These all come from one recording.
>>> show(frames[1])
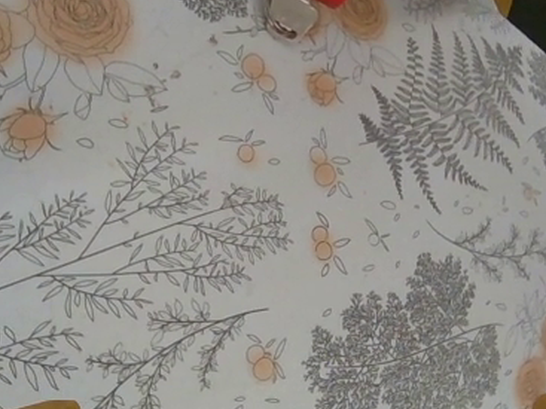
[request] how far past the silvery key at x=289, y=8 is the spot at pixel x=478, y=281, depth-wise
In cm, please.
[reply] Roughly 5.0 cm
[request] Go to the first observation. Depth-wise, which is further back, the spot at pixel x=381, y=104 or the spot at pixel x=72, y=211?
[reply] The spot at pixel x=381, y=104
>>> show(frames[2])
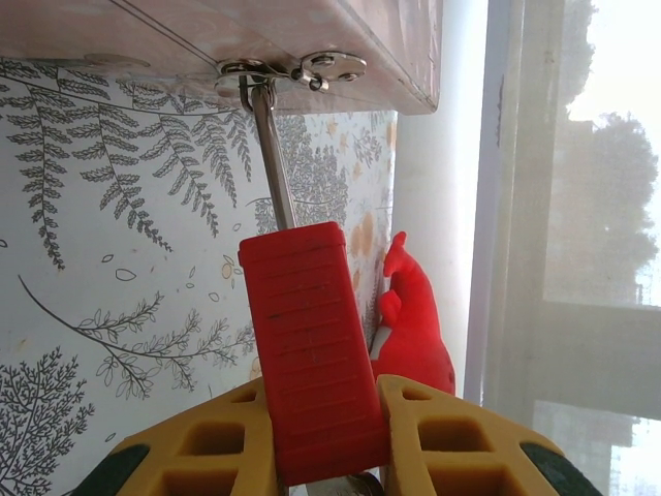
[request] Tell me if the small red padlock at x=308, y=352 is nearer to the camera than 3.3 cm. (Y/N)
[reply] N
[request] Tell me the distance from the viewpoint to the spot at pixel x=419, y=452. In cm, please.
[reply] Roughly 6.1 cm
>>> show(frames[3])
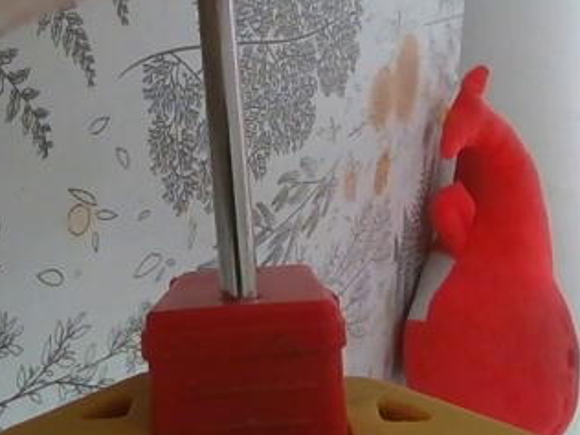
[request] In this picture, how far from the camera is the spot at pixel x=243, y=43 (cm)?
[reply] Roughly 21.5 cm
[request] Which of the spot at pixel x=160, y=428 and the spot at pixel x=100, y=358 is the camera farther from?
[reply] The spot at pixel x=100, y=358
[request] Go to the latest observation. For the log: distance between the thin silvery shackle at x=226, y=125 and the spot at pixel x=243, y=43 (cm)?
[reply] Roughly 14.6 cm
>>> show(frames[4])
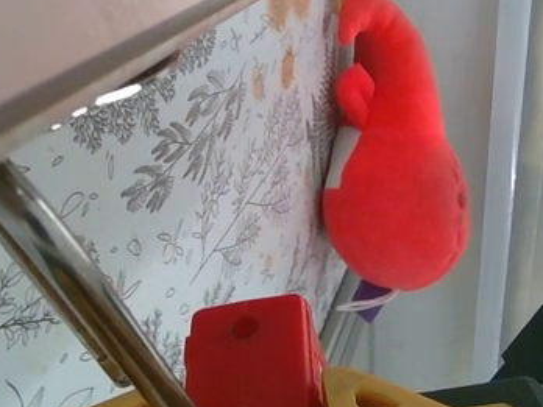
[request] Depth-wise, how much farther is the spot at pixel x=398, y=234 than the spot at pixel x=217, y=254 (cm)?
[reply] Roughly 12.9 cm
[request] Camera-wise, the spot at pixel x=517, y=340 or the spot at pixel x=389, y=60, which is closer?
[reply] The spot at pixel x=517, y=340
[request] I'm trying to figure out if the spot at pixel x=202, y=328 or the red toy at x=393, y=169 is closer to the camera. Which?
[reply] The spot at pixel x=202, y=328
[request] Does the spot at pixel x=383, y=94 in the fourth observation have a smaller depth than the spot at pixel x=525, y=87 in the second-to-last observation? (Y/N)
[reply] Y
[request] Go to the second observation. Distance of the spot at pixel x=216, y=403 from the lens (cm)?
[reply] Roughly 7.7 cm
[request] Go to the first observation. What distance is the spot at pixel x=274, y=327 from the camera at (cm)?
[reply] Roughly 25.7 cm
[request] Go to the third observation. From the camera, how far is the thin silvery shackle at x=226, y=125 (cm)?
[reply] Roughly 7.6 cm
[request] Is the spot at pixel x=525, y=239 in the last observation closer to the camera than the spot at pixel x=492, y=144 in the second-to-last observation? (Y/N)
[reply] N
